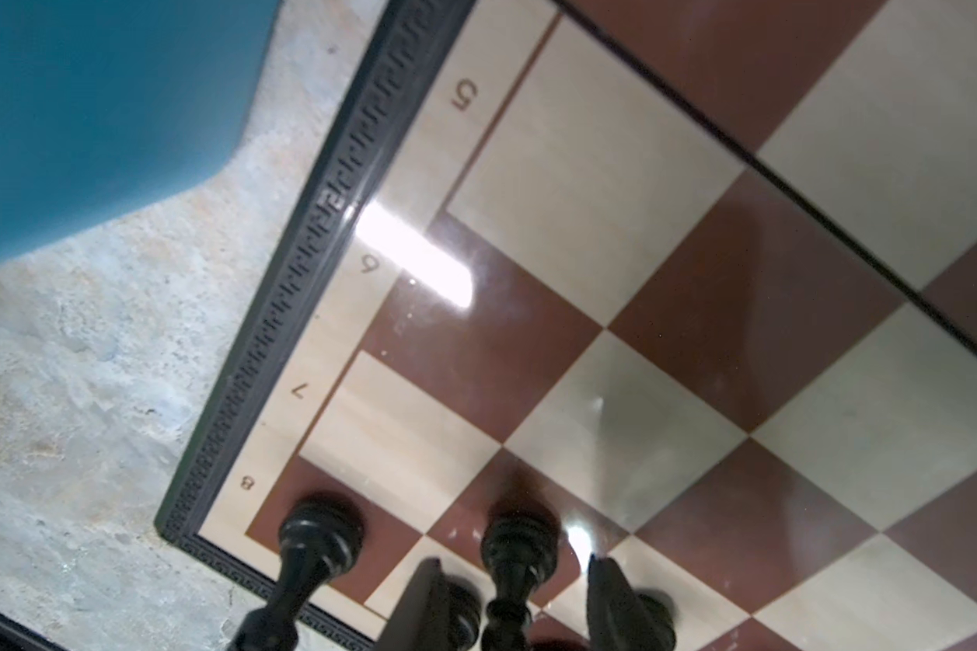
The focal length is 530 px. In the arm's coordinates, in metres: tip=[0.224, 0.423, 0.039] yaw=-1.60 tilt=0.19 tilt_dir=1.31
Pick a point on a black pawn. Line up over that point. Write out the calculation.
Black pawn: pixel (510, 588)
Where the gripper would land: (508, 587)
Gap right in the image ≈ -0.001 m
Gap up in the image ≈ -0.005 m
Image right, in the arm's axes = (cos(yaw), sin(yaw)) = (cos(-1.60), sin(-1.60)) = (-0.029, -1.000)
Image up, in the arm's axes = (-sin(yaw), cos(yaw)) = (1.000, -0.029)
Move = gap right × image right + gap up × image up = -0.001 × (-0.029, -1.000) + (-0.005) × (1.000, -0.029) = (-0.005, 0.001) m
Target = tip + move = (0.224, 0.423) + (-0.005, 0.001) = (0.219, 0.424) m
Length of the move = √((-0.005)² + 0.001²) = 0.005 m
Already lined up (within 0.02 m)? 0.005 < 0.02, so yes
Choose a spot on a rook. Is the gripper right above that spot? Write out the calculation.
Rook: pixel (313, 551)
Where the gripper would land: (508, 587)
Gap right in the image ≈ -0.041 m
Gap up in the image ≈ -0.004 m
Image right, in the arm's axes = (cos(yaw), sin(yaw)) = (cos(-1.60), sin(-1.60)) = (-0.029, -1.000)
Image up, in the arm's axes = (-sin(yaw), cos(yaw)) = (1.000, -0.029)
Move = gap right × image right + gap up × image up = -0.041 × (-0.029, -1.000) + (-0.004) × (1.000, -0.029) = (-0.003, 0.041) m
Target = tip + move = (0.224, 0.423) + (-0.003, 0.041) = (0.221, 0.464) m
Length of the move = √((-0.003)² + 0.041²) = 0.041 m
Lined up (within 0.02 m)? 0.041 ≥ 0.02, so no
